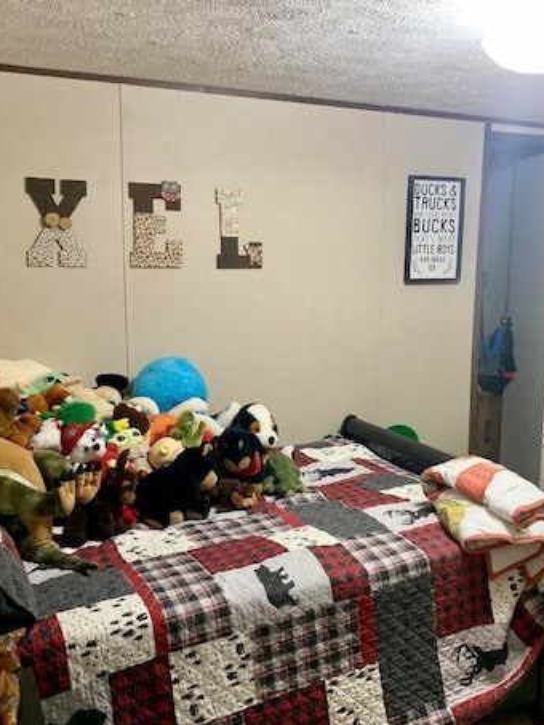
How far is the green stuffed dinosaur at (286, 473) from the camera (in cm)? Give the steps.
Endpoints: (280, 449), (280, 498)
True size ≈ 17.3 cm
Size in pixels = 498 − 449 = 49 px
Focal length ≈ 730 px
Distance from the camera = focal length × true size / size in pixels = 730 × 17.3 / 49 = 257.7 cm
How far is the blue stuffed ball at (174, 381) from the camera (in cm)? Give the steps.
Endpoints: (131, 383), (207, 384)
True size ≈ 30.1 cm
Size in pixels = √((207 − 131)² + (384 − 383)²) = 76 px
Distance from the camera = focal length × true size / size in pixels = 730 × 30.1 / 76 = 289.1 cm
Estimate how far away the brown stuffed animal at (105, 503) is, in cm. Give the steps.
Endpoints: (132, 465), (65, 545)
True size ≈ 31.8 cm
Size in pixels = √((132 − 65)² + (545 − 465)²) = 104 px
Distance from the camera = focal length × true size / size in pixels = 730 × 31.8 / 104 = 223.2 cm
